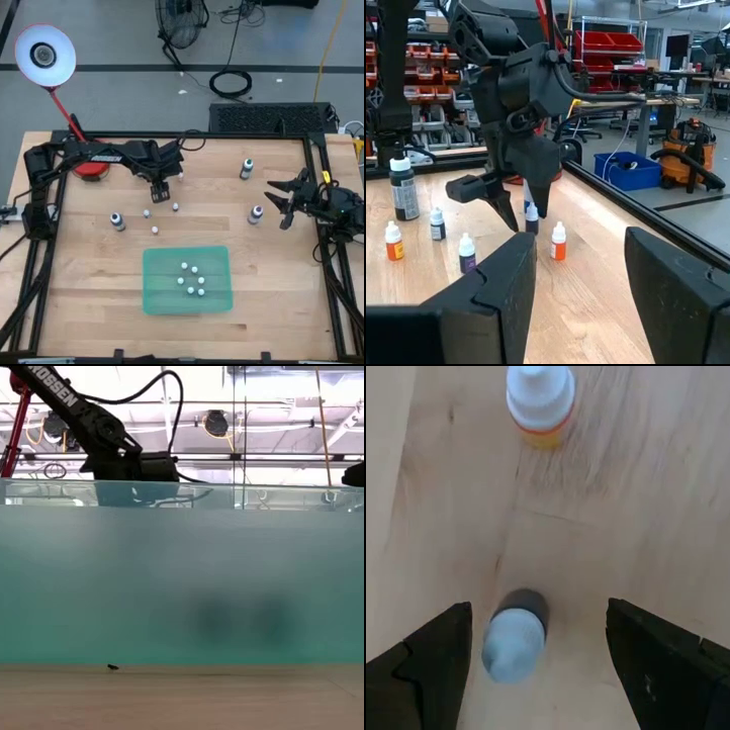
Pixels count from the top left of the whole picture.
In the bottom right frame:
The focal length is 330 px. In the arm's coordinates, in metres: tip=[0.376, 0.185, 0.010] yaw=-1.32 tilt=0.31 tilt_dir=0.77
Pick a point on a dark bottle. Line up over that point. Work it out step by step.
Dark bottle: at (516, 634)
Going straight down, the gripper lands at: (536, 608)
Gap right in the picture ≈ -0.003 m
Gap up in the picture ≈ 0.000 m
Picture right, in the arm's axes = (cos(yaw), sin(yaw)) = (cos(-1.32), sin(-1.32)) = (0.248, -0.969)
Picture up, in the arm's axes = (-sin(yaw), cos(yaw)) = (0.969, 0.248)
Move = gap right × picture right + gap up × picture up = -0.003 × (0.248, -0.969) + 0.000 × (0.969, 0.248) = (-0.001, 0.003) m
Target = tip + move = (0.376, 0.185) + (-0.001, 0.003) = (0.375, 0.188) m
Length of the move = √((-0.001)² + 0.003²) = 0.003 m
Lined up to begin with (within 0.02 m)? 0.003 < 0.02, so yes
